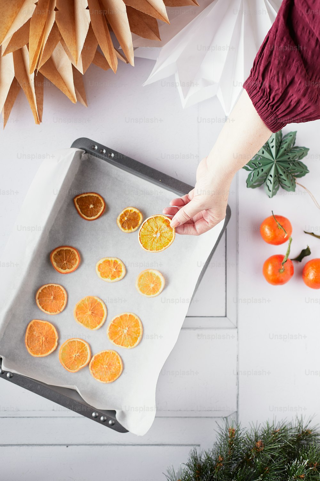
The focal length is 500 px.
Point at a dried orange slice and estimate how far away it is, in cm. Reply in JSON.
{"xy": [41, 338], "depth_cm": 82.9}
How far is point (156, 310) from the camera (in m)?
0.838
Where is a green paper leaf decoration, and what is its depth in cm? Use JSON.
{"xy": [277, 164], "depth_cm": 81.8}
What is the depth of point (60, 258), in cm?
83.6
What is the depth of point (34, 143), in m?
0.860
